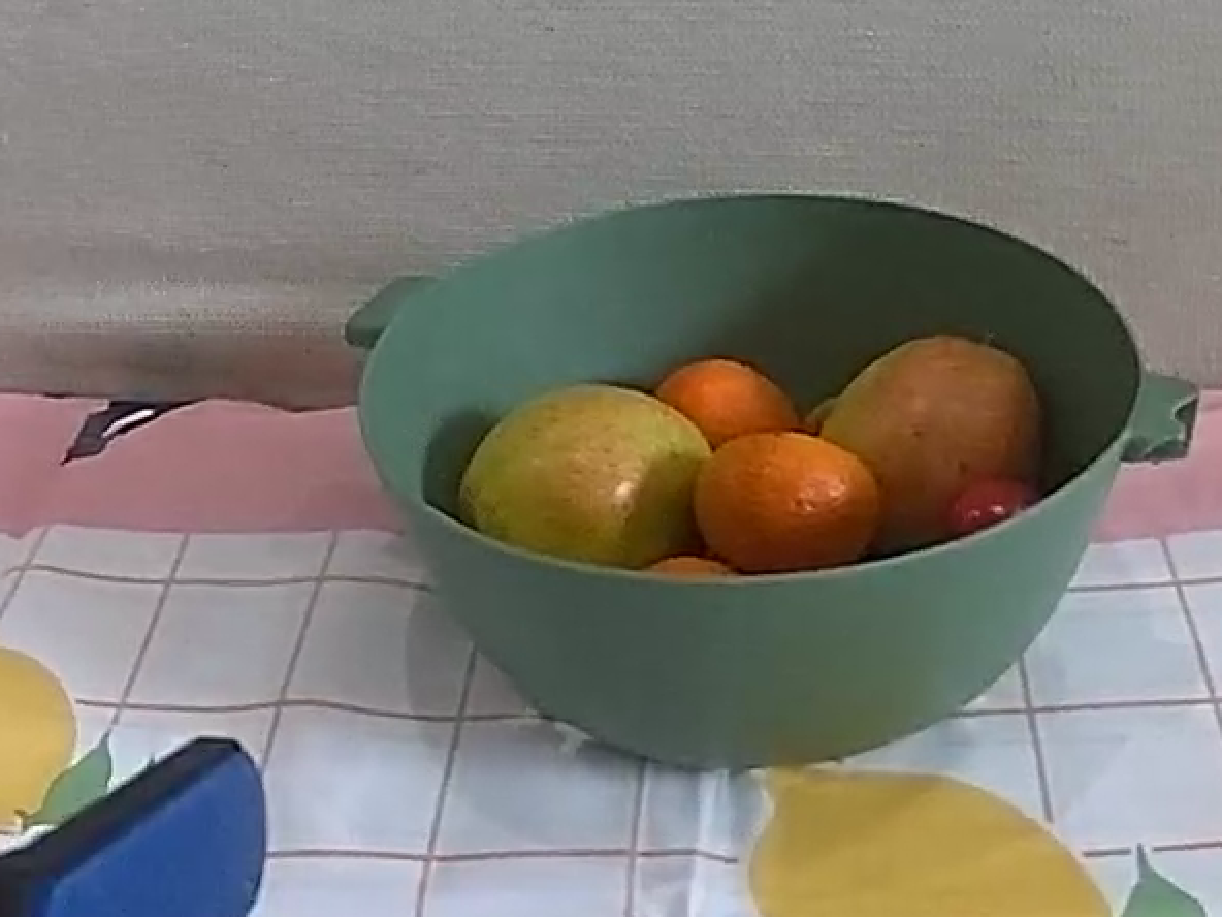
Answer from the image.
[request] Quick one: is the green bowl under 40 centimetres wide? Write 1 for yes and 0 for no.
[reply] 1
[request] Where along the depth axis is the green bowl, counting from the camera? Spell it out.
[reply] Thirty-two centimetres
